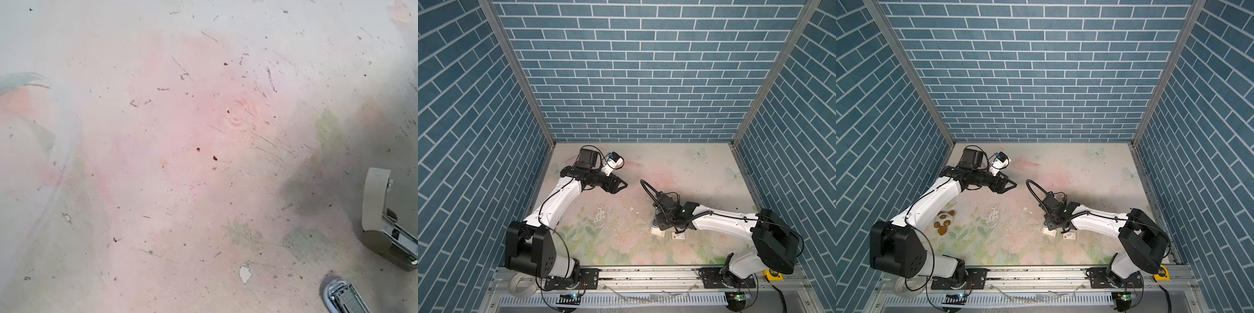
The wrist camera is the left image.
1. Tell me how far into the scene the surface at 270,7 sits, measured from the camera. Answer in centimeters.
45.8 cm
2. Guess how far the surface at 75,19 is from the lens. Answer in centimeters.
38.3 cm
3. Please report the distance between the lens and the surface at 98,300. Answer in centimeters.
27.1 cm
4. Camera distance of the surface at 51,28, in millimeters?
372 mm
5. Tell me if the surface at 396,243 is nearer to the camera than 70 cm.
Yes
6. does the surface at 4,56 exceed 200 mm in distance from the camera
Yes
